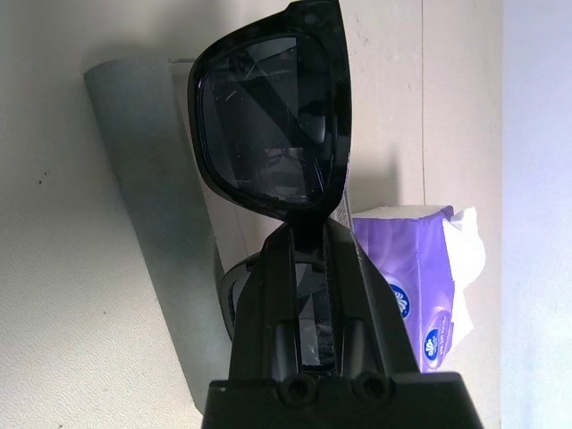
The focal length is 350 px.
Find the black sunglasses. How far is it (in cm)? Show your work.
Location: (273, 125)
Opposite edges: (264, 18), (276, 218)
Size in the image = √((276 - 264)² + (218 - 18)²) = 200 px
Actual size ≈ 6.4 cm
Depth = focal length · actual size / size in the image = 350 · 6.4 / 200 = 11.2 cm
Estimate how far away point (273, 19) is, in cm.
10.5
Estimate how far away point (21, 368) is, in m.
0.126
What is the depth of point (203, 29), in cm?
18.2
